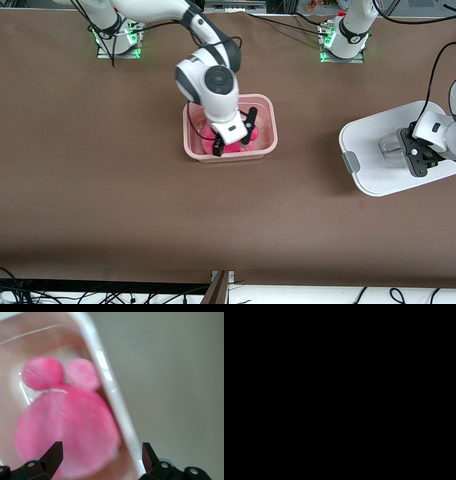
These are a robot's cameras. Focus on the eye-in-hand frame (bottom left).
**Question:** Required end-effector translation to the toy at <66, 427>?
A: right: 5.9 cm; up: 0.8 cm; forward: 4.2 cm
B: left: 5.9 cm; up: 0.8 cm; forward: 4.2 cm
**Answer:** B

